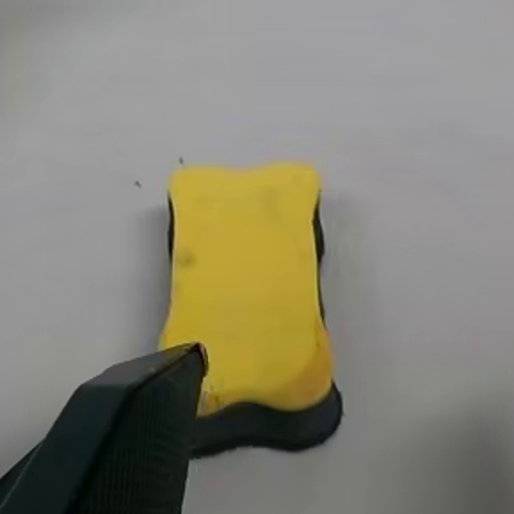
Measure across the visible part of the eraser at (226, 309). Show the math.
Physical span ≈ 2.9 cm
Edges: (168, 315), (320, 300)
Apparent span = √((320 - 168)² + (315 - 300)²) = 153 px
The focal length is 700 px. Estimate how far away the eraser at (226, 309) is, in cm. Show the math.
Depth = focal length × physical span / apparent span = 700 × 2.9 / 153 = 13.3 cm
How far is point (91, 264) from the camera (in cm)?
16.4
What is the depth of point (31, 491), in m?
0.062
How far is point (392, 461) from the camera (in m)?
0.135
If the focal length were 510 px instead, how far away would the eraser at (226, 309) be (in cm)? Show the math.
Depth = focal length × physical span / apparent span = 510 × 2.9 / 153 = 9.7 cm
